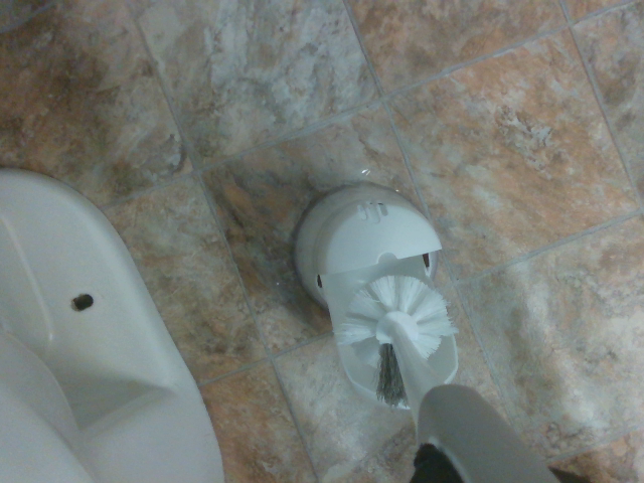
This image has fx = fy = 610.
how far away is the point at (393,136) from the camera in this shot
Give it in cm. 60.7 centimeters.
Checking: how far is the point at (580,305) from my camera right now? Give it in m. 0.608 meters.
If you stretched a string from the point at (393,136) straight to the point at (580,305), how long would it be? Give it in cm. 24.8 centimeters.
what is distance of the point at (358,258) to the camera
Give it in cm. 42.5 centimeters.
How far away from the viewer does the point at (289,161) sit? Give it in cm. 60.7 centimeters.
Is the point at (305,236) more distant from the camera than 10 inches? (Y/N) Y.
